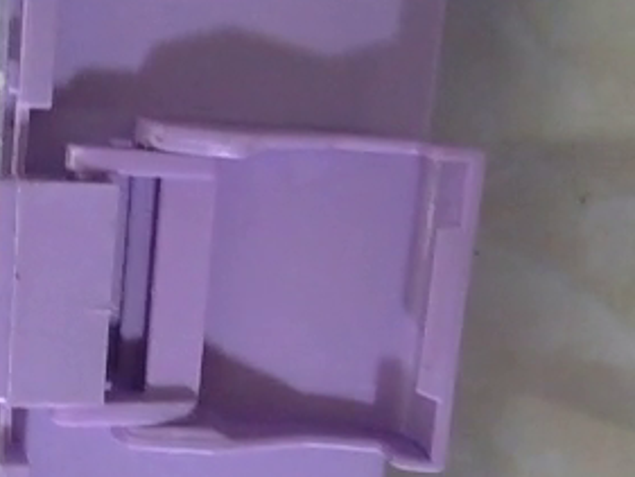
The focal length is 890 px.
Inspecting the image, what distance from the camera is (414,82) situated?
0.14 m

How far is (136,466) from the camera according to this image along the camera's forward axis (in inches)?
5.16

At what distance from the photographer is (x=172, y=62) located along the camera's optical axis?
0.411ft

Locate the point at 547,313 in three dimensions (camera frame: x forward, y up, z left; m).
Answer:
(0.171, -0.014, -0.041)

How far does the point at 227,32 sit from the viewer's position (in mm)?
128

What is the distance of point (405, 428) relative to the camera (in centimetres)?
14.4

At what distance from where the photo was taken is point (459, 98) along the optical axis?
18.7cm

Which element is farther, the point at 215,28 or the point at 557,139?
the point at 557,139

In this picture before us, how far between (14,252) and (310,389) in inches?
2.15

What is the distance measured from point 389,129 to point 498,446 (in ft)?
0.24

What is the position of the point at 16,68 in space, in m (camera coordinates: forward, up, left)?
(0.111, 0.022, 0.039)

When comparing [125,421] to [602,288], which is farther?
[602,288]

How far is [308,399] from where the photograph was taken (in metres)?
0.14

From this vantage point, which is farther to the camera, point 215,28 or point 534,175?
point 534,175

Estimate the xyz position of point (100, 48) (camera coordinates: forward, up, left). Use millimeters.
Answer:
(121, 27, 30)

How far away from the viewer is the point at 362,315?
0.467ft

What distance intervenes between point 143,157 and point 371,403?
0.184 feet

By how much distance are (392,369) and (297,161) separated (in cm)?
3.7

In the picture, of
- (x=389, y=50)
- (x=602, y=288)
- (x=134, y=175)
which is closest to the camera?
(x=134, y=175)

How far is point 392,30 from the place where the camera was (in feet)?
0.45

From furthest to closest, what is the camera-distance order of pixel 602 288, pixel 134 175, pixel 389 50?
pixel 602 288 > pixel 389 50 > pixel 134 175

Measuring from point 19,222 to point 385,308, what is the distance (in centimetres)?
6.0

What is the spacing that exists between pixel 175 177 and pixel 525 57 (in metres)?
0.08
